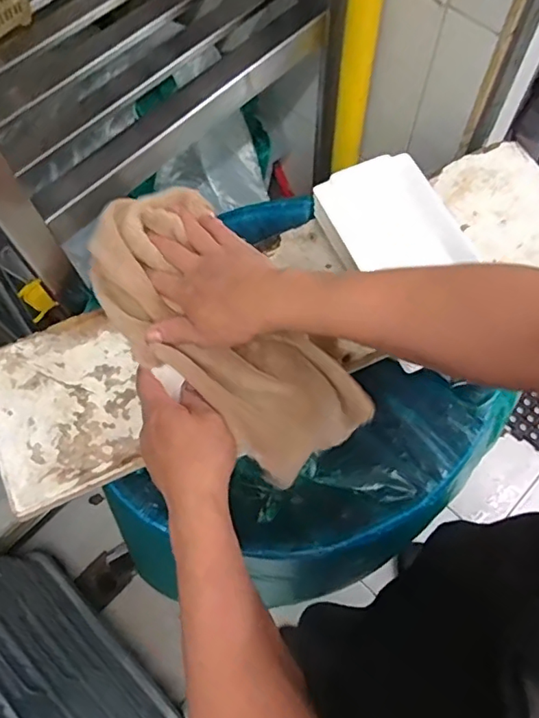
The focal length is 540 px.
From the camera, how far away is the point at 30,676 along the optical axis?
2.686 feet

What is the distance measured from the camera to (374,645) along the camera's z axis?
87.3cm

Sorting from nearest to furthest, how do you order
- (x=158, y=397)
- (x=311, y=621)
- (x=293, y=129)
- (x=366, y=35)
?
(x=158, y=397) < (x=366, y=35) < (x=311, y=621) < (x=293, y=129)

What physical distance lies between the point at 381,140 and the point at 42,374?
23.13 inches

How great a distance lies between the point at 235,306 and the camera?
1.560ft

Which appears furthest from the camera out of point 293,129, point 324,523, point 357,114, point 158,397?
point 293,129

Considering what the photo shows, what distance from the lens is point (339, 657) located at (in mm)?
840

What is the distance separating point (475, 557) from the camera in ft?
3.077

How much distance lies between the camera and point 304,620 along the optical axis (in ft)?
2.853

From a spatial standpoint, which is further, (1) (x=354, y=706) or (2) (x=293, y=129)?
(2) (x=293, y=129)

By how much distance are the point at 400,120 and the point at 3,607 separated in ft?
3.383

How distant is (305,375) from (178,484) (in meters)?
0.158

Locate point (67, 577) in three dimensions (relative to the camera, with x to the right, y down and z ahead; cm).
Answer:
(-47.7, 51.6, 126.9)

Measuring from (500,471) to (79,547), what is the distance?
112.4 cm

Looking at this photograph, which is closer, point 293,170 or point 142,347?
point 142,347

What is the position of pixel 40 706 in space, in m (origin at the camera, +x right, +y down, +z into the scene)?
(-0.329, 0.501, 0.773)

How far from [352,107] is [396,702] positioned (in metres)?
0.882

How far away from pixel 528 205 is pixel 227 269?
0.429m

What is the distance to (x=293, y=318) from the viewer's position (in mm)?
454

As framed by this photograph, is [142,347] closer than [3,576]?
Yes

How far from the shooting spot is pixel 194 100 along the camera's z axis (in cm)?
60.5

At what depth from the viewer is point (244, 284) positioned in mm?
469

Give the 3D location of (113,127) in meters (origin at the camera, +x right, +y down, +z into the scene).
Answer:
(-0.268, -0.398, 0.924)
